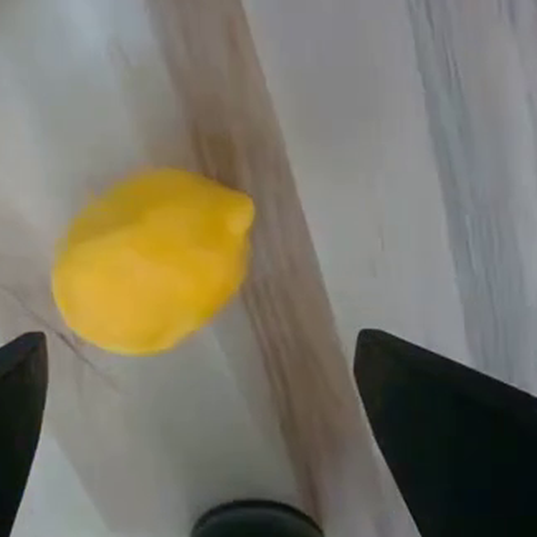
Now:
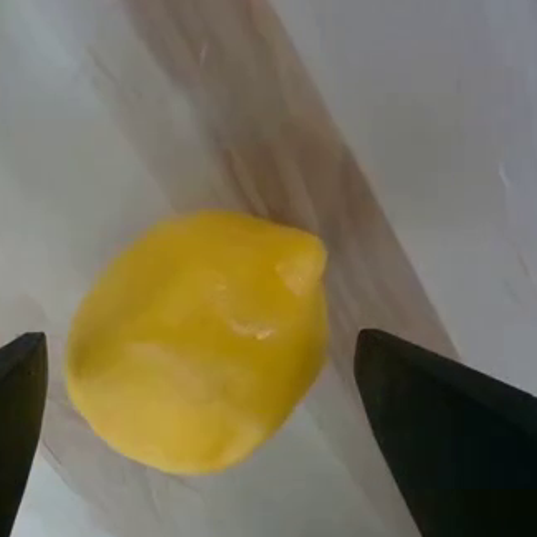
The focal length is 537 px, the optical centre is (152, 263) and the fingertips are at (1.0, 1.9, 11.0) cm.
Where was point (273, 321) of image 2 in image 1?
[214, 251]
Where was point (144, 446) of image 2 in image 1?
[100, 330]
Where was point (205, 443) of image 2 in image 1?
[148, 332]
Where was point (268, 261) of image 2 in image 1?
[218, 210]
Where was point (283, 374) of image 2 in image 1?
[212, 290]
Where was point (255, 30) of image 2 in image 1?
[234, 45]
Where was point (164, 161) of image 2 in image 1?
[150, 126]
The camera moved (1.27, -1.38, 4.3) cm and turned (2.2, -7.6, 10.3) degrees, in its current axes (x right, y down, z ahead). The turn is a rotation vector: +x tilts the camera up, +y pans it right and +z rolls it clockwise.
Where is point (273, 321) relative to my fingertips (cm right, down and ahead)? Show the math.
Same point in image 1: (214, 251)
Lens distortion: small
Corrected for the turn = (214, 251) rotated by (-2.2, 7.6, -10.3) degrees = (286, 254)
Disparity in y = 254 - 321 = -67 px
Pixels from centre = 254 - 263 = -9 px
Depth = (focal length · move down - pixels from centre · move ahead) / disparity = (537 · (-1.38) - (-9) · 4.3) / (-67) = (-741.06 - (-38.7)) / (-67) = -702.36 / (-67) = 10.5 cm
Right of the camera = (x - centre x) · depth / focal length = (273 - 152) · 10.5 / 537 = 2.4 cm
Down from the camera = (y - centre y) · depth / focal length = (321 - 263) · 10.5 / 537 = 1.1 cm
From the fingertips = (right, down, depth) - fingertips = (2.4, 1.1, 10.5) - (1.0, 1.9, 11.0) = (1.4, -0.8, -0.5) cm
Is that point where the fingertips would close? yes
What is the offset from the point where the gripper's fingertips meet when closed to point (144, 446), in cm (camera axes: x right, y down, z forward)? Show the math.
Same point in image 1: (100, 330)
Lens distortion: small
Corrected for the turn = (100, 330) rotated by (-2.2, 7.6, -10.3) degrees = (186, 353)
Disparity in y = 353 - 446 = -93 px
Pixels from centre = 353 - 263 = 90 px
Depth = (focal length · move down - pixels from centre · move ahead) / disparity = (537 · (-1.38) - 90 · 4.3) / (-93) = (-741.06 - 387) / (-93) = -1128.06 / (-93) = 12.1 cm
Right of the camera = (x - centre x) · depth / focal length = (144 - 152) · 12.1 / 537 = -0.2 cm
Down from the camera = (y - centre y) · depth / focal length = (446 - 263) · 12.1 / 537 = 4.1 cm
From the fingertips = (right, down, depth) - fingertips = (-0.2, 4.1, 12.1) - (1.0, 1.9, 11.0) = (-1.2, 2.2, 1.1) cm
Is that point where the fingertips would close? no
